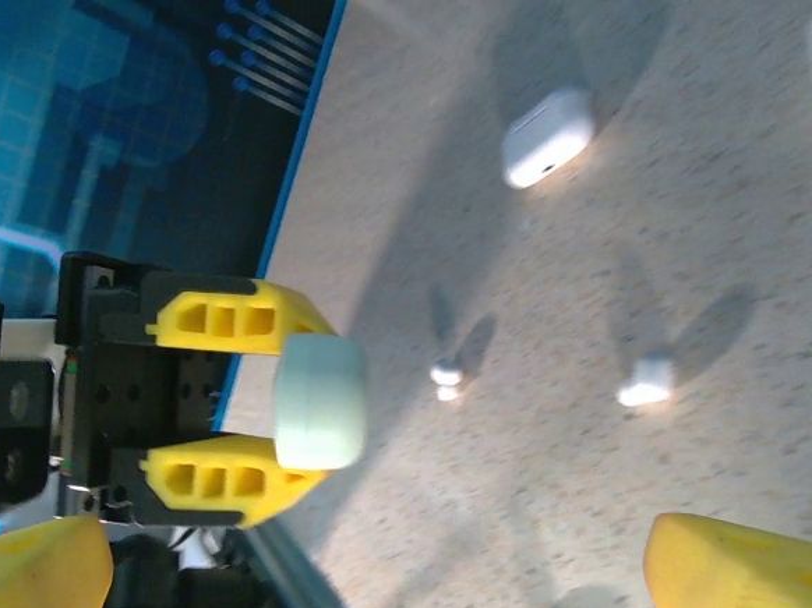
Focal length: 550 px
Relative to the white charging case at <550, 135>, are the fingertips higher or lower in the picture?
lower
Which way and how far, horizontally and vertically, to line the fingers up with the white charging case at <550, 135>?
9.9 centimeters right, then 4.0 centimeters up
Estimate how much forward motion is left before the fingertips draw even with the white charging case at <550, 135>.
25.5 centimeters
